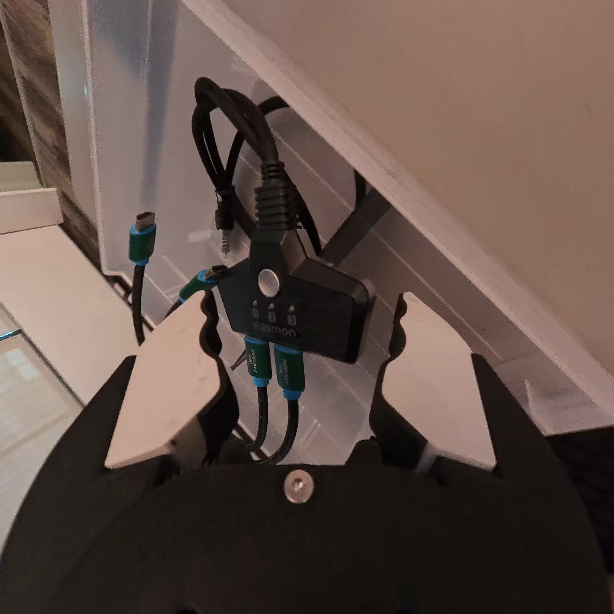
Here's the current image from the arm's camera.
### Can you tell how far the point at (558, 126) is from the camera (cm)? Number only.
12.0

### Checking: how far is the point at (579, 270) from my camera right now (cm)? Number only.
13.8

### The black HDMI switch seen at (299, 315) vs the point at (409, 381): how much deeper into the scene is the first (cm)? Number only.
4.9

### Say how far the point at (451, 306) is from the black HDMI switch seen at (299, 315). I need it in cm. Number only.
12.0

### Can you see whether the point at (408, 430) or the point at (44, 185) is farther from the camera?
point at (44, 185)

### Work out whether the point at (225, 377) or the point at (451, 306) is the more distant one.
point at (451, 306)

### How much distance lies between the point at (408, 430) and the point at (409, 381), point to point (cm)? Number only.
1.6

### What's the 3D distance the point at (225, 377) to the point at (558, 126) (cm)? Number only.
18.2

